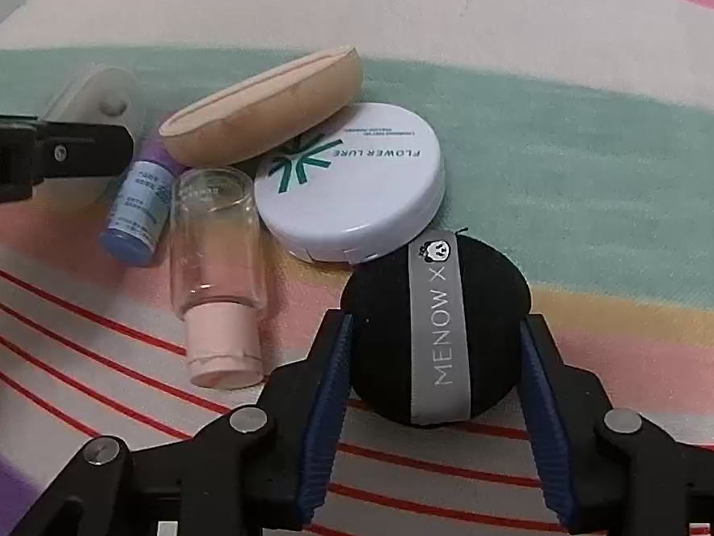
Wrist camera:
Keeping the tan sponge visible while masking the purple-capped bottle at (140, 206), from which side of the image should a card slide in: right or left? Answer: left
Suppose a robot must pull the purple-capped bottle at (140, 206), not push it, so it ends up further off-centre in the image. Which side of the purple-capped bottle at (140, 206) should the gripper hold, left or right? Answer: left
If your eyes travel down the frame, which of the purple-capped bottle at (140, 206) or the tan sponge is the final one they meet? Answer: the purple-capped bottle
